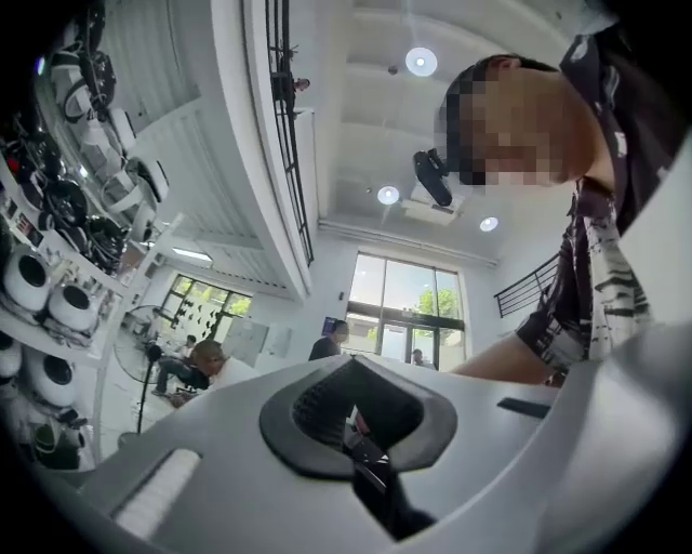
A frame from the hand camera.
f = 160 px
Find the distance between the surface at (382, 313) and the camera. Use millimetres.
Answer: Maybe 4266 millimetres.
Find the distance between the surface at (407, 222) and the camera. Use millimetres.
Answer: Maybe 4834 millimetres.
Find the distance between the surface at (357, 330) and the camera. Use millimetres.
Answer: Maybe 3990 millimetres.
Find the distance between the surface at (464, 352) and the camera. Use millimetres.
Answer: Maybe 3780 millimetres.
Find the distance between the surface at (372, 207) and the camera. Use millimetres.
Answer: Maybe 4972 millimetres.
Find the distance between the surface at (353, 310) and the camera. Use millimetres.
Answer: Maybe 4246 millimetres.
